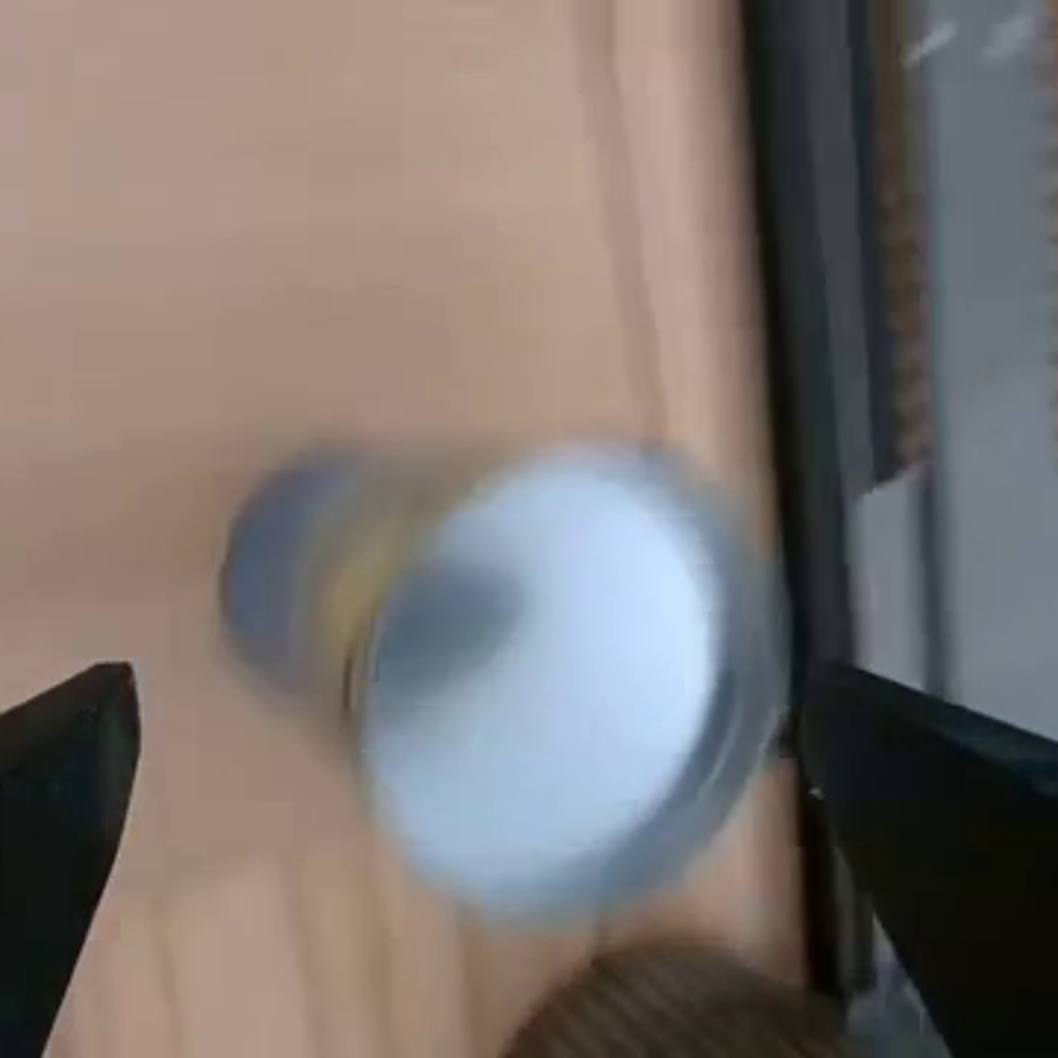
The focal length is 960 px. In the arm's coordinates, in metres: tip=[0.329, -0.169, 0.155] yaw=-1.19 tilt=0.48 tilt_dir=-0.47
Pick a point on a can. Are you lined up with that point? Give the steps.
Can: pixel (509, 612)
Going straight down, the gripper lands at: (378, 649)
Offset right in the image ~ 0.022 m
Offset up in the image ~ 0.004 m
Image right, in the arm's axes = (cos(yaw), sin(yaw)) = (cos(-1.19), sin(-1.19)) = (0.372, -0.928)
Image up, in the arm's axes = (-sin(yaw), cos(yaw)) = (0.928, 0.372)
Move = offset right * image right + offset up * image up = 0.022 * (0.372, -0.928) + 0.004 * (0.928, 0.372) = (0.012, -0.019) m
Goal = tip + move = (0.329, -0.169) + (0.012, -0.019) = (0.341, -0.188) m
Distance to move = sqrt(0.012**2 + (-0.019)**2) = 0.022 m
Lined up (within 0.02 m)? 0.022 >= 0.02, so no
